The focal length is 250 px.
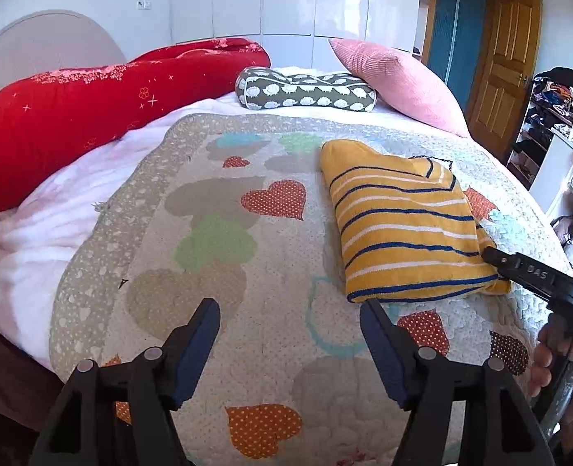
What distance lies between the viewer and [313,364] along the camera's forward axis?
0.614ft

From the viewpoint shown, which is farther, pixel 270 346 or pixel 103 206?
pixel 103 206

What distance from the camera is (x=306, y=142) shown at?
483 millimetres

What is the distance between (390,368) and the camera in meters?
0.072

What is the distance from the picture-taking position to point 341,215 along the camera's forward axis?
0.892 feet

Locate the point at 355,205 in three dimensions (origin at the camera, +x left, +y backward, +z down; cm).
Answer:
(-7.2, -25.9, -2.9)

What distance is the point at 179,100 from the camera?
1.988ft

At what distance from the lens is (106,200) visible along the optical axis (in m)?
0.330

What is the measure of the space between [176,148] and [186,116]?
0.140 m

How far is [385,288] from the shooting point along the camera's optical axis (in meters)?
0.200

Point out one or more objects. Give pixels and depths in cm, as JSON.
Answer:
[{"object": "heart-patterned quilt", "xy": [251, 271], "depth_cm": 25.9}, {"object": "bed quilt", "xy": [218, 213], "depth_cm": 32.6}]

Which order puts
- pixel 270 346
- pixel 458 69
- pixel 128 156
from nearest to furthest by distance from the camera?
pixel 270 346 → pixel 128 156 → pixel 458 69

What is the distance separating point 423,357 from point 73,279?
0.339 meters

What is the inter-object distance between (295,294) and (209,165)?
0.287 metres

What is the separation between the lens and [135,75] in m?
0.470

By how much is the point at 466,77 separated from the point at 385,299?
346.2cm

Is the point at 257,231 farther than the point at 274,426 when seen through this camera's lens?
Yes

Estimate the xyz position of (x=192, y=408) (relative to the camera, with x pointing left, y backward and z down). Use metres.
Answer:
(0.077, -0.159, 0.141)
